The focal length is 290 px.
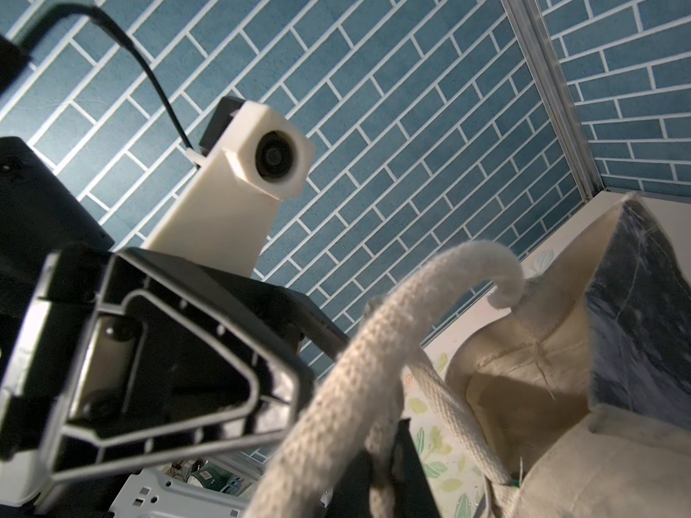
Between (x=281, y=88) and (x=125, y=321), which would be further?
(x=281, y=88)

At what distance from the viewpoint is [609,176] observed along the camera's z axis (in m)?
0.567

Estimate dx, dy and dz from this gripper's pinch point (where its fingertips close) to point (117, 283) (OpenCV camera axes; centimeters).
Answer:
(-7.9, -4.6, 0.7)

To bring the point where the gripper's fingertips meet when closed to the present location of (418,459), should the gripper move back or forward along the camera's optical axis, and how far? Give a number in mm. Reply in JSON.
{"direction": "back", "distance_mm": 19}

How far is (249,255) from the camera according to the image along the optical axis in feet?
0.482

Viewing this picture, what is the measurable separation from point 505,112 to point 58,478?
0.697m

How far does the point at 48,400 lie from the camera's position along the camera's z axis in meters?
0.093

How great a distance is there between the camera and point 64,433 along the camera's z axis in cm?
8.6

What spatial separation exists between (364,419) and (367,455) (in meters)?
0.029

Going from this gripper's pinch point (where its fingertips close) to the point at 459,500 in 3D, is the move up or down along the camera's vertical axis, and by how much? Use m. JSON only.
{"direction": "down", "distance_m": 0.263}

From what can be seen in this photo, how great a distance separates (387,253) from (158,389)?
1.767 feet

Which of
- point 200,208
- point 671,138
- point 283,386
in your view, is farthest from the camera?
point 671,138

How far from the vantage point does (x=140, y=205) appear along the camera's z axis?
1.738ft

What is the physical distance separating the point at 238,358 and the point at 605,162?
76.6cm

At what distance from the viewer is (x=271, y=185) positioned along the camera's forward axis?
0.436 feet

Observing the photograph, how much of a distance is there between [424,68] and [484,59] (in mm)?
119

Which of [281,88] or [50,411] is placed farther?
[281,88]

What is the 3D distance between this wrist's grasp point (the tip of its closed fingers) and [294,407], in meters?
0.029

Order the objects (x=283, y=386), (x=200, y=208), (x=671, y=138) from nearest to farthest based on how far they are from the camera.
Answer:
(x=283, y=386) → (x=200, y=208) → (x=671, y=138)

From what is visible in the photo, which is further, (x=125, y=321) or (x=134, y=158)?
(x=134, y=158)

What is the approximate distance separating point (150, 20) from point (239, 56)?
0.380 feet

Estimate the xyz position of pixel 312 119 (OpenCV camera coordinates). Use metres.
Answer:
(-0.052, -0.224, 0.521)

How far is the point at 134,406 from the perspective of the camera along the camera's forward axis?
9.6 centimetres

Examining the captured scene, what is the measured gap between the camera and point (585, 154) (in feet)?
1.878

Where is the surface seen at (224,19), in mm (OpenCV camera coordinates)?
(-174, -330, 467)

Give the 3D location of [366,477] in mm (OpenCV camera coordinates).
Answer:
(5, 50, 70)

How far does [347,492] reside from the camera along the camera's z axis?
0.064m
